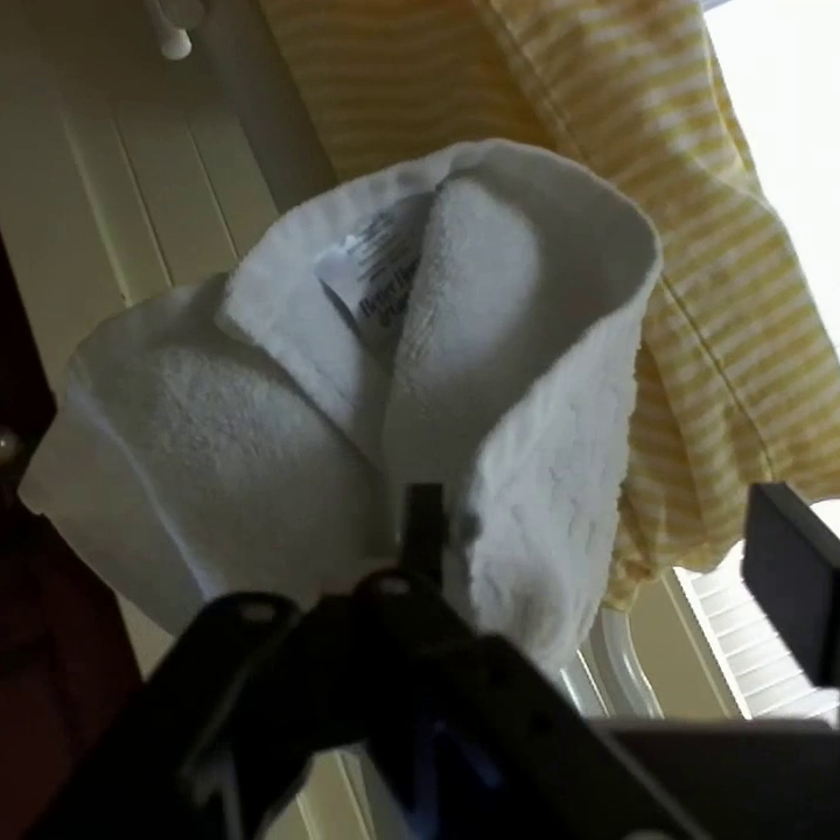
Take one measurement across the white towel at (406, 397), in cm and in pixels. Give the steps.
True span ≈ 13.8 cm
Opposite edges: (80, 344), (628, 434)
Apparent span = sqrt((628 - 80)^2 + (434 - 344)^2) = 555 px
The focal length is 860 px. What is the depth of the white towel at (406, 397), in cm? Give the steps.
Distance = focal length * true span / apparent span = 860 * 13.8 / 555 = 21.4 cm
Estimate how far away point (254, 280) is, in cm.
20.8
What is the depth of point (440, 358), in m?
0.22
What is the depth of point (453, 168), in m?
0.25
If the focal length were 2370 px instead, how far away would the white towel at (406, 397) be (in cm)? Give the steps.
Distance = focal length * true span / apparent span = 2370 * 13.8 / 555 = 58.9 cm
